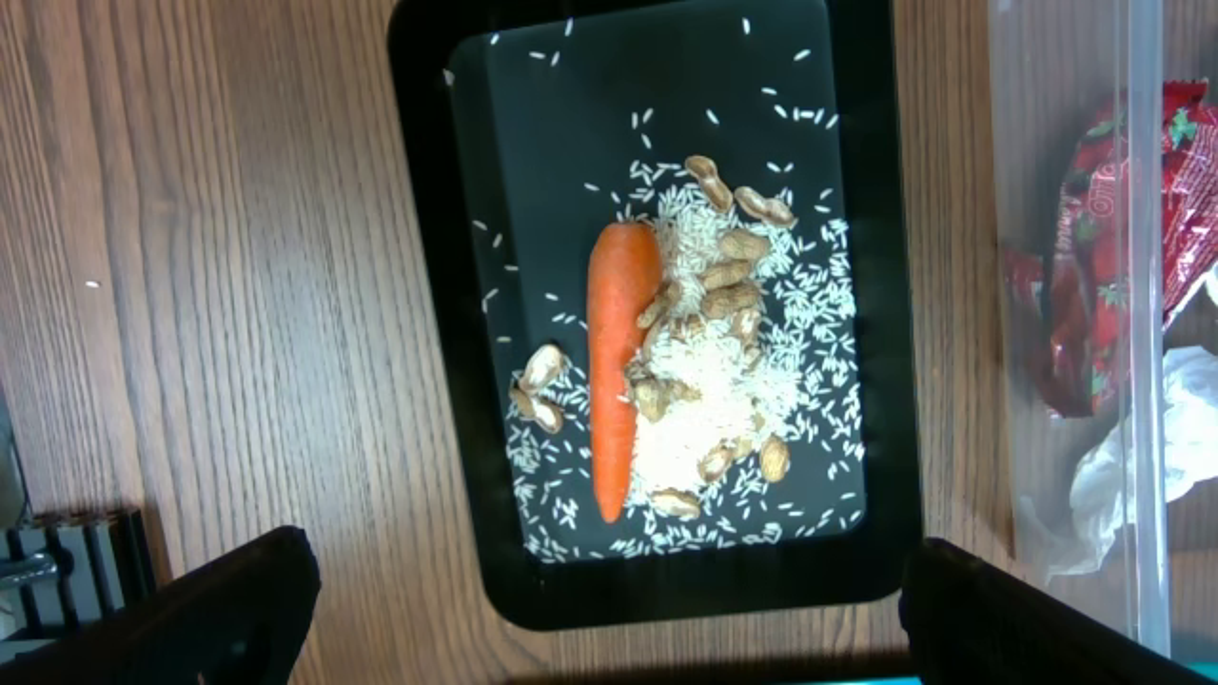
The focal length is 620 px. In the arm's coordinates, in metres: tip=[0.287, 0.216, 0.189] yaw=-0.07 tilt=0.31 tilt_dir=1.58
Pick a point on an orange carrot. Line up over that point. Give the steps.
Orange carrot: at (615, 362)
Going straight down, the gripper lands at: (619, 366)
Gap right in the image: about -0.002 m
Gap up in the image: about 0.001 m
Image right, in the arm's axes = (cos(yaw), sin(yaw)) = (cos(-0.07), sin(-0.07)) = (0.998, -0.070)
Image up, in the arm's axes = (-sin(yaw), cos(yaw)) = (0.070, 0.998)
Move = gap right * image right + gap up * image up = -0.002 * (0.998, -0.070) + 0.001 * (0.070, 0.998) = (-0.002, 0.001) m
New position = tip + move = (0.287, 0.216) + (-0.002, 0.001) = (0.285, 0.217) m
Length of the move = sqrt((-0.002)^2 + 0.001^2) = 0.002 m
Lined up to begin with (within 0.02 m)? 0.002 < 0.02, so yes
